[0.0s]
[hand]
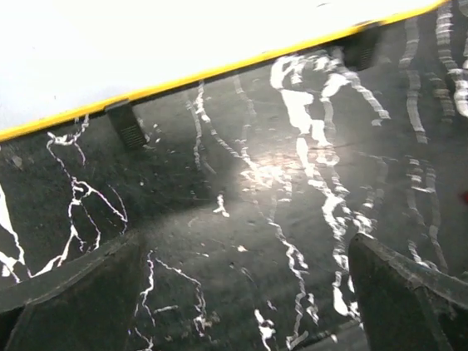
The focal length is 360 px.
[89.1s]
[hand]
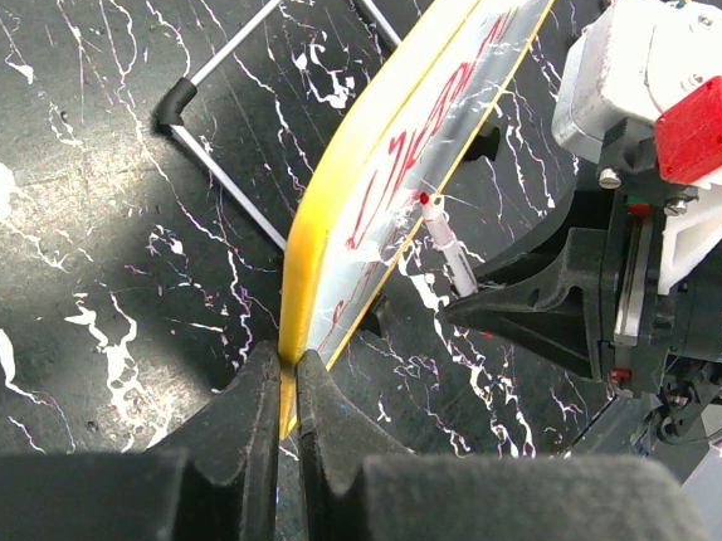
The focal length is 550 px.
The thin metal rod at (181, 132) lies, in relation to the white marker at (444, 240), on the left side of it in the image.
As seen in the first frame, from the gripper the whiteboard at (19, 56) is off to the left.
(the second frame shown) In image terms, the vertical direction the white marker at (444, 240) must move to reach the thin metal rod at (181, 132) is up.
